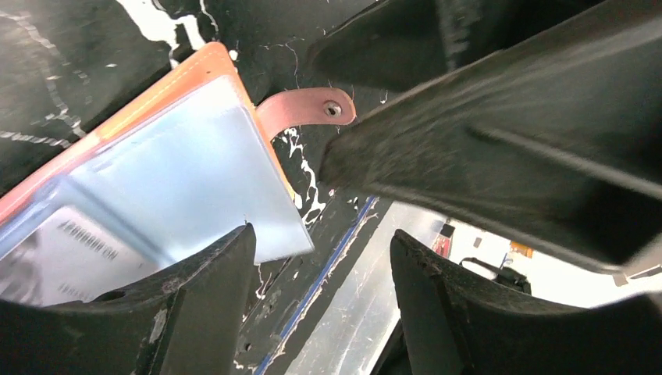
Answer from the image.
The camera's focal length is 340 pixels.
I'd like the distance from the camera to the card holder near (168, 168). approx. 13.0 centimeters
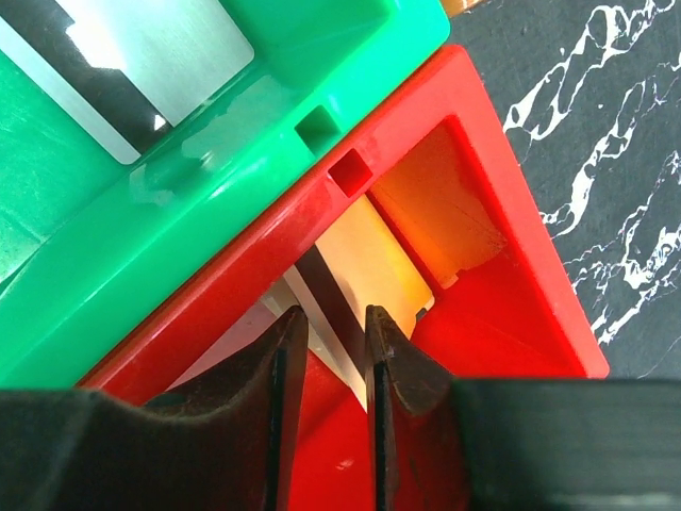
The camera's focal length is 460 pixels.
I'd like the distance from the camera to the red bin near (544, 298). approx. 12.5 centimeters
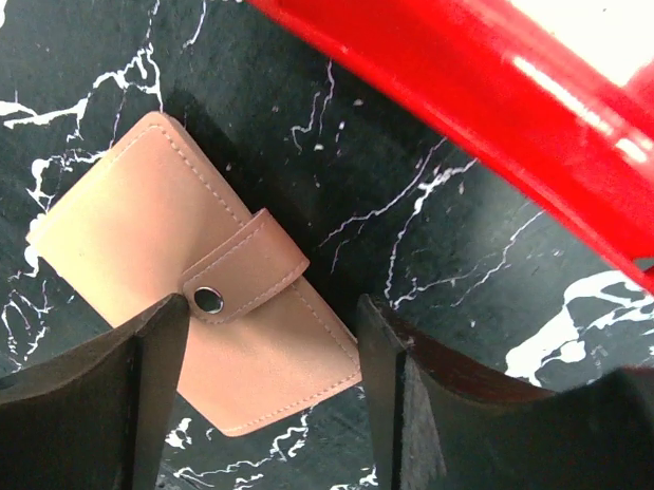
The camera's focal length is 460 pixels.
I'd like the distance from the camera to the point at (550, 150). approx. 8.1 centimeters
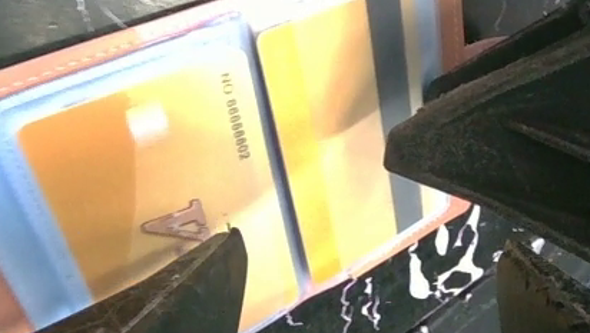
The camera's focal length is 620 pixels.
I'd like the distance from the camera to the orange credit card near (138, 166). approx. 15.2 centimeters
